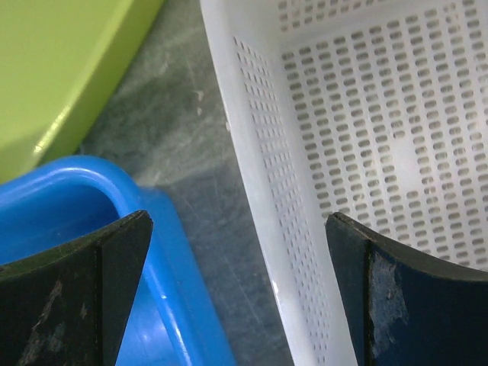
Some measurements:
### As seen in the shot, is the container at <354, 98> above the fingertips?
Yes.

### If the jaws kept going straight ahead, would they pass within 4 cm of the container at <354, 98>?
no

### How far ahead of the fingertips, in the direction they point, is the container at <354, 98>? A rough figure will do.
Still 15 cm.

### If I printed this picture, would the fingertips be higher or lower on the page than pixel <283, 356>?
In the picture, the fingertips appear higher than pixel <283, 356>.

